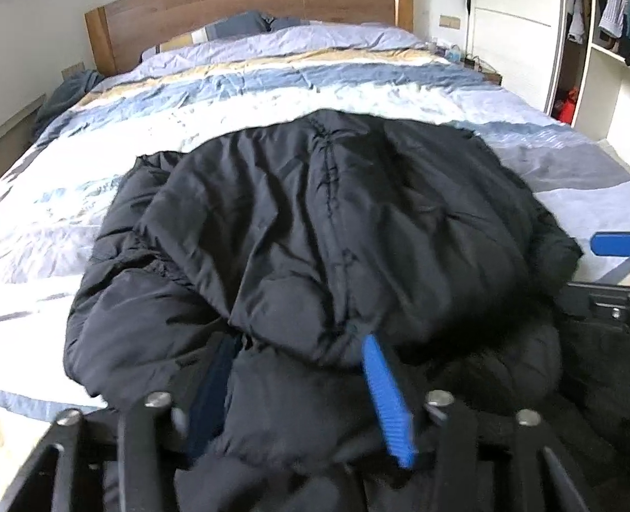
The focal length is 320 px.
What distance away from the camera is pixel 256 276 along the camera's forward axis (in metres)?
0.175

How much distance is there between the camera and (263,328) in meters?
0.157

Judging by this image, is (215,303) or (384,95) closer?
(215,303)

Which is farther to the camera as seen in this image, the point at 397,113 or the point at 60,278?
the point at 397,113

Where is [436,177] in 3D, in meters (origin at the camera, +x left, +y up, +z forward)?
(-0.087, 0.056, 0.211)

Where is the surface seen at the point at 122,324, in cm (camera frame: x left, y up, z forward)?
(12.6, -4.6, 17.8)

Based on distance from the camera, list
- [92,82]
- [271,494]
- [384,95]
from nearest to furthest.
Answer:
[271,494] < [384,95] < [92,82]

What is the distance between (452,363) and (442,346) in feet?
0.033

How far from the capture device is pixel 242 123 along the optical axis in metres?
0.595

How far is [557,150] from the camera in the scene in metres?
0.512

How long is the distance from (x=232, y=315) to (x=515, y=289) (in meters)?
0.158

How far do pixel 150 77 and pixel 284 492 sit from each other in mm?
1485

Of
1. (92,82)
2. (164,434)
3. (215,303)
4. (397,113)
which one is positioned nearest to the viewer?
(164,434)

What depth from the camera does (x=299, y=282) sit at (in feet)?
0.554

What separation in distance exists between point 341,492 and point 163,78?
138.3cm

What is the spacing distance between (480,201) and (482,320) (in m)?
0.084

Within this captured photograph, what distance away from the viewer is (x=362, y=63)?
996 mm

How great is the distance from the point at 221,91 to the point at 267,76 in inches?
7.17

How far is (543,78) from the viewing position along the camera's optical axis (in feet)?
3.860

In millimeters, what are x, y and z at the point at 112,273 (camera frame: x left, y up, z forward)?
(161, -14, 216)

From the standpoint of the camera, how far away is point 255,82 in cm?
83.2

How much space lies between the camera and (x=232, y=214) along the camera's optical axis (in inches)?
7.76

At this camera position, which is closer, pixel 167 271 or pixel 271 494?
pixel 271 494
